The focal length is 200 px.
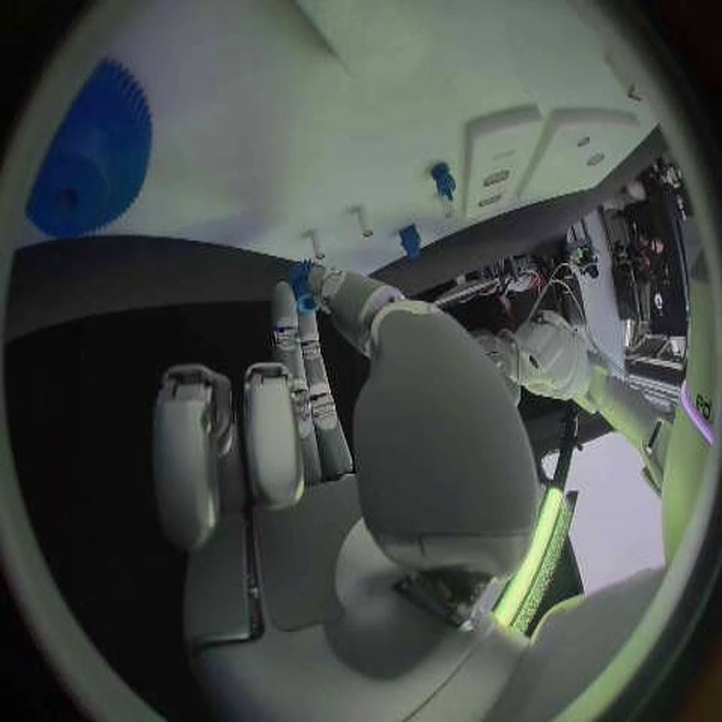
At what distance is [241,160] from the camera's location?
0.224ft

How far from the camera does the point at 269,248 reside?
0.492 feet

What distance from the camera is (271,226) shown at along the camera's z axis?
124 mm

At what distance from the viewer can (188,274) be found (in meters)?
0.133

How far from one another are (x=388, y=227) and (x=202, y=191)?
0.528ft

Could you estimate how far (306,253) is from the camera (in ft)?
0.589

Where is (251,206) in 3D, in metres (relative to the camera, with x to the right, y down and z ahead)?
(-0.063, -0.075, 0.100)

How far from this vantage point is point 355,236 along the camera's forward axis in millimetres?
183

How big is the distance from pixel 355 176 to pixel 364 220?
3.7cm

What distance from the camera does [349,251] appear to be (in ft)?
0.693

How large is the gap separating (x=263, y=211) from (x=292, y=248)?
0.056 metres

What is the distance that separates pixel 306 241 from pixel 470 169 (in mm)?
139

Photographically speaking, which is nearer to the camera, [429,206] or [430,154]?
[430,154]

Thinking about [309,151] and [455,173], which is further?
[455,173]

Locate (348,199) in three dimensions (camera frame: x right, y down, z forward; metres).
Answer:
(-0.005, -0.092, 0.127)

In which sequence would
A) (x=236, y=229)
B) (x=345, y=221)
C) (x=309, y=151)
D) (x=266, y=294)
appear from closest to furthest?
(x=309, y=151), (x=236, y=229), (x=345, y=221), (x=266, y=294)

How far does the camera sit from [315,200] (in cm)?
11.7
